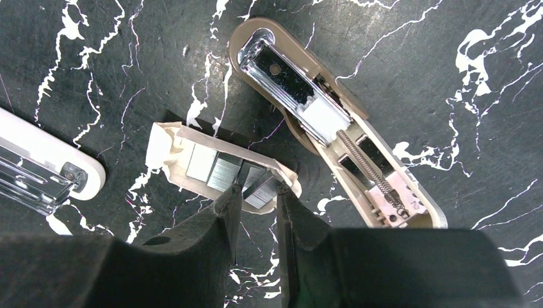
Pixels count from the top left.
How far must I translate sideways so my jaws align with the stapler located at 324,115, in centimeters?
right 3.1

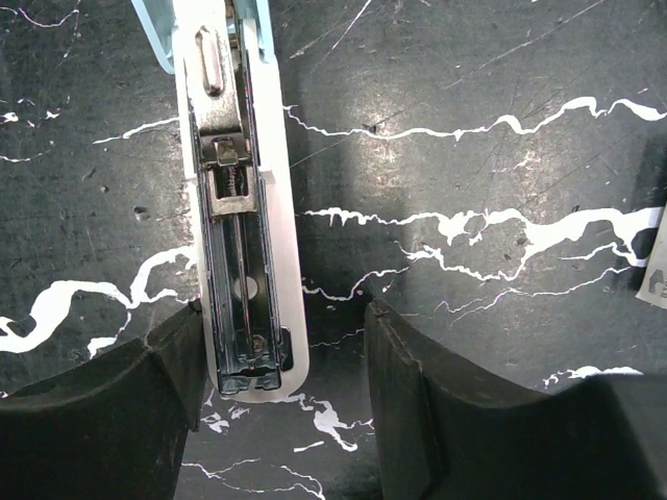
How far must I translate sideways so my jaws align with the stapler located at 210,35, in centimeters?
left 1.6

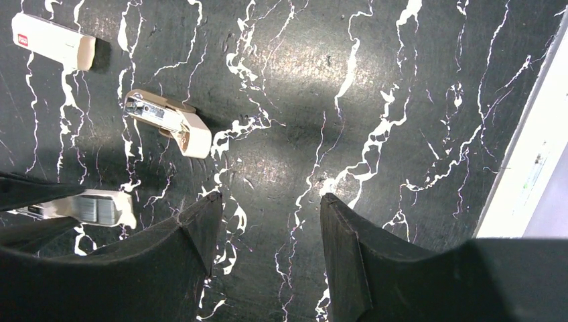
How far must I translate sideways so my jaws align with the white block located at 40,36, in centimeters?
left 19.1

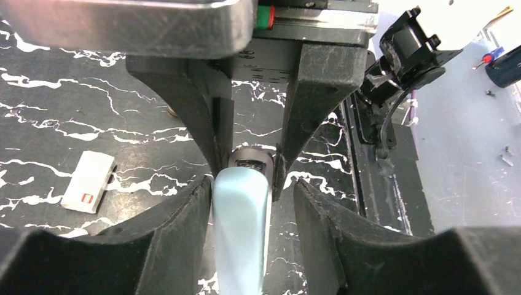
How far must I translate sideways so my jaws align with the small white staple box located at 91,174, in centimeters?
left 15.3

